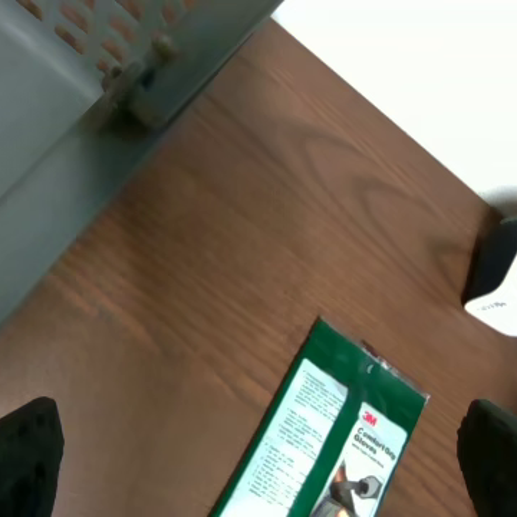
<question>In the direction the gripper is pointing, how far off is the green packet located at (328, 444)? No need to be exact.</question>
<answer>22 centimeters</answer>
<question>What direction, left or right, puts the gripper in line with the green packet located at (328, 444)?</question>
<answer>right</answer>
